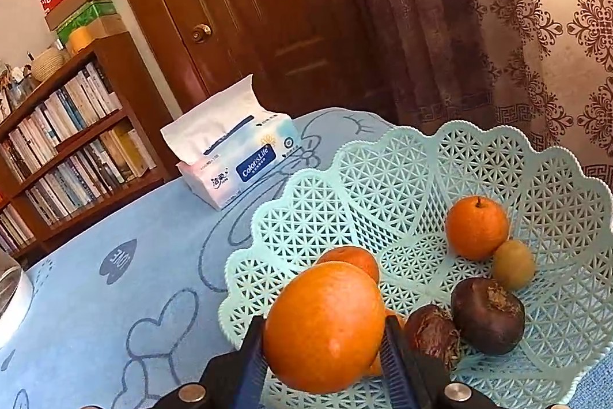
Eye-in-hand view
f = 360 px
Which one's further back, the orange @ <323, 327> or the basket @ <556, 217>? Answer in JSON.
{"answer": "basket"}

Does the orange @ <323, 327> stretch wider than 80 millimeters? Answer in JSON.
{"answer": false}

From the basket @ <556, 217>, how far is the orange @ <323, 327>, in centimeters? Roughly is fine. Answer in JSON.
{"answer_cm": 16}

